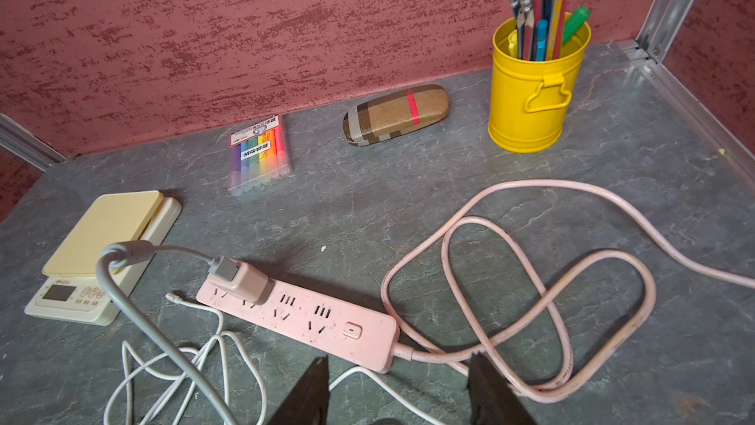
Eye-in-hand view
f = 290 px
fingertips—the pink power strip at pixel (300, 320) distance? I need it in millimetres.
About 208 mm straight-line.
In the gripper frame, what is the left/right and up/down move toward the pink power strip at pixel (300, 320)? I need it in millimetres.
Move 93 mm left and 123 mm down.
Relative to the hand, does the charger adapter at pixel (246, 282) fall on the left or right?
Hmm, left.
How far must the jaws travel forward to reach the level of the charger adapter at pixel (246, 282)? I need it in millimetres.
148 mm along the approach axis.
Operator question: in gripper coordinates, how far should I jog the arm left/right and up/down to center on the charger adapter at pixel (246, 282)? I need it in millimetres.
Shift 141 mm left and 86 mm down.
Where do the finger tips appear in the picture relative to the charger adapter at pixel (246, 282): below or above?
The finger tips appear below the charger adapter at pixel (246, 282) in the picture.
